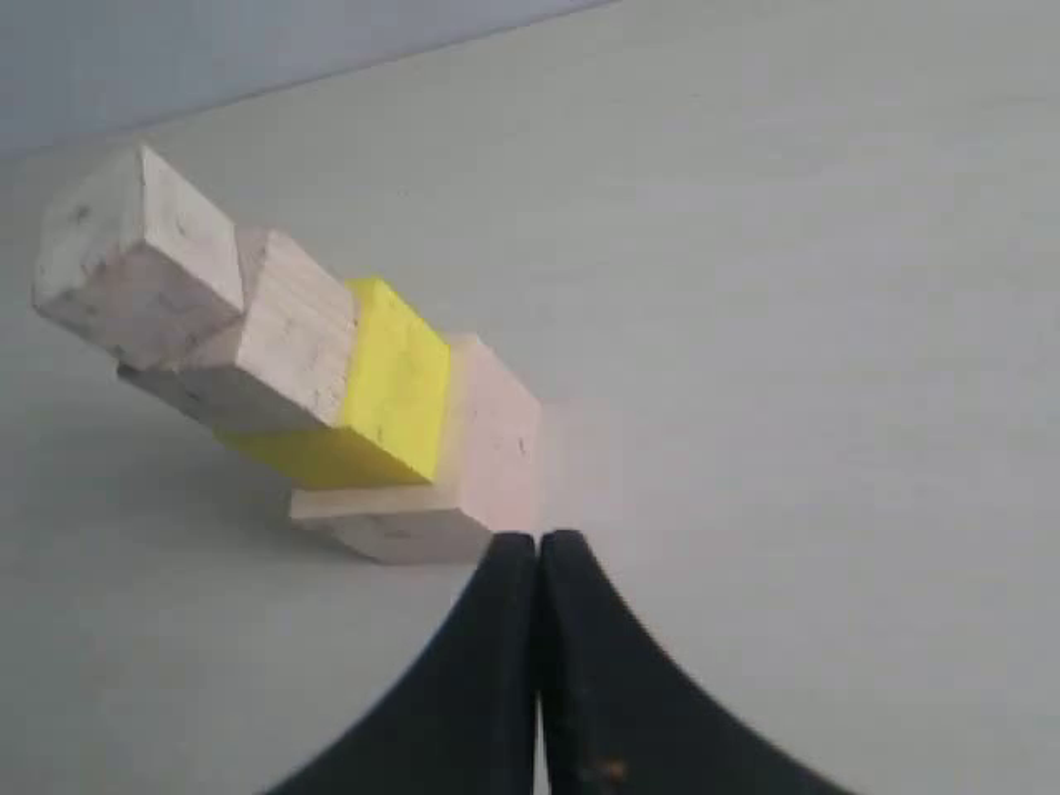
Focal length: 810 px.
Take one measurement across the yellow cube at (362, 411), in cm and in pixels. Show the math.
Real size ~ 8.3 cm
Opposite edges: (300, 485), (432, 330)
Apparent size = sqrt((432 - 300)**2 + (485 - 330)**2) = 204 px
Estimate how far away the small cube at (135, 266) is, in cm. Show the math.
Real size ~ 5.9 cm
Opposite edges: (58, 197), (211, 333)
Apparent size = sqrt((211 - 58)**2 + (333 - 197)**2) = 205 px
Depth = focal length * real size / apparent size = 810 * 5.9 / 205 = 23.3 cm
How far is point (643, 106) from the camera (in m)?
0.48
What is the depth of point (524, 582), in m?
0.10
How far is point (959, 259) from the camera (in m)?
0.36
